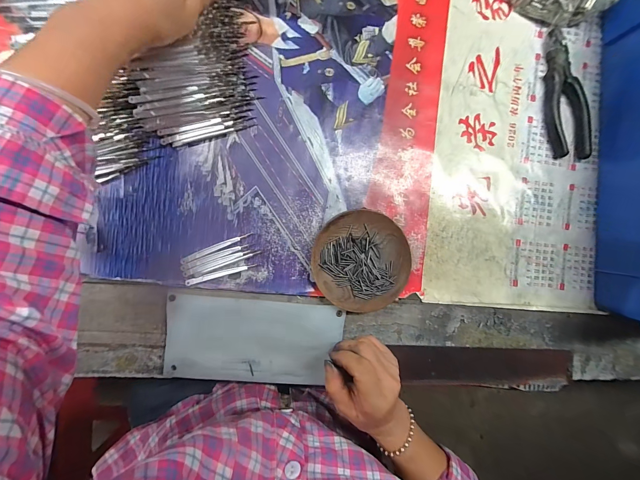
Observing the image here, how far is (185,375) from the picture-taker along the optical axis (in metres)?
0.312

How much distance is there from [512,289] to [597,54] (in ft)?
1.084

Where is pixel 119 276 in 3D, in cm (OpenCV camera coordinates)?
(-22.1, 4.0, 30.7)

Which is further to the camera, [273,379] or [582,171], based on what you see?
[582,171]

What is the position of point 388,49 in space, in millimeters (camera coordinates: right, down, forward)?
(84, -234, 340)

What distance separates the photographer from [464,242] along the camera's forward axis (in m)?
0.361

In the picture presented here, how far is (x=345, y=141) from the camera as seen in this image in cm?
33.8

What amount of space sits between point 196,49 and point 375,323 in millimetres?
370

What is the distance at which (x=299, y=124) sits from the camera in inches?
13.00

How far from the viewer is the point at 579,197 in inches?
14.87

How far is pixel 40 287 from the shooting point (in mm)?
190

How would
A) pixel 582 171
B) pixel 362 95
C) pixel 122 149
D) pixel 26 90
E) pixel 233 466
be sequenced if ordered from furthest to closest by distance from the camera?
1. pixel 582 171
2. pixel 362 95
3. pixel 122 149
4. pixel 233 466
5. pixel 26 90

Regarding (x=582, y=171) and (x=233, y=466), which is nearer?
(x=233, y=466)

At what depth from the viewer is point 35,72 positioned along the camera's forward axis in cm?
20.0

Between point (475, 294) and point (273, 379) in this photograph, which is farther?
point (475, 294)

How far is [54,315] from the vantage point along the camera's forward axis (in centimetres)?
20.2

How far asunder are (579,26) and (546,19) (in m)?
0.059

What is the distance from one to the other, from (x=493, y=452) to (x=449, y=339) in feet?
4.640

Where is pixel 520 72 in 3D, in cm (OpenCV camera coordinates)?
(26.0, -21.7, 36.0)

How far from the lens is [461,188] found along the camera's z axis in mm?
359

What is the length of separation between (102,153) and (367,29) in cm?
33.1

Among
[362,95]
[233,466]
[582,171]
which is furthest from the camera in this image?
[582,171]

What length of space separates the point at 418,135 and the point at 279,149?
0.174 metres
